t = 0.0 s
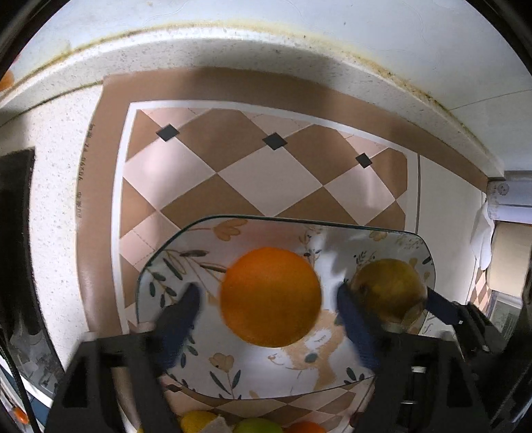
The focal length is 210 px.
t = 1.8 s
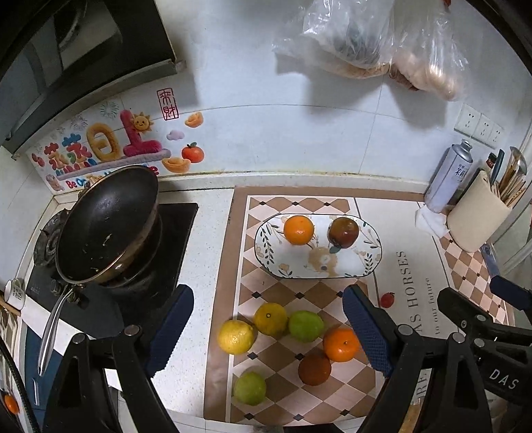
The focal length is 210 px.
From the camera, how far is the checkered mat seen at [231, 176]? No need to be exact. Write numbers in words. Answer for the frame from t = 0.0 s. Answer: One hundred fifty-one millimetres
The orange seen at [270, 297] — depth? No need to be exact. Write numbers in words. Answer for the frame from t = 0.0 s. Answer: One hundred two millimetres
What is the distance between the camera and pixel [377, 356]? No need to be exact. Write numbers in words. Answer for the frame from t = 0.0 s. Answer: Sixty millimetres
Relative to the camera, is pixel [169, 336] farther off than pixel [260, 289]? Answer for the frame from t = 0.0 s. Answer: No
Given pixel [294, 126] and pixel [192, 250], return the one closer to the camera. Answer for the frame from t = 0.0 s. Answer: Pixel [192, 250]
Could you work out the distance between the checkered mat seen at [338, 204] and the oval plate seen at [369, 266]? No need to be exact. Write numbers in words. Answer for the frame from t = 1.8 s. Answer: One hundred ninety-six millimetres
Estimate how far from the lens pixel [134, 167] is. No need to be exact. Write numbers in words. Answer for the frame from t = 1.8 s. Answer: Four hundred thirty-six millimetres
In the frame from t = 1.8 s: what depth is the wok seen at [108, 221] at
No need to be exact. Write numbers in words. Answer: Four hundred thirty-six millimetres
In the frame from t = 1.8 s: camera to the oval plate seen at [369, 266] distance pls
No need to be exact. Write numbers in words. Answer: Three hundred ninety-six millimetres
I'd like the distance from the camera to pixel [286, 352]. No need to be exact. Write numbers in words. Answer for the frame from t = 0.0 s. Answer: One hundred fifty-eight millimetres
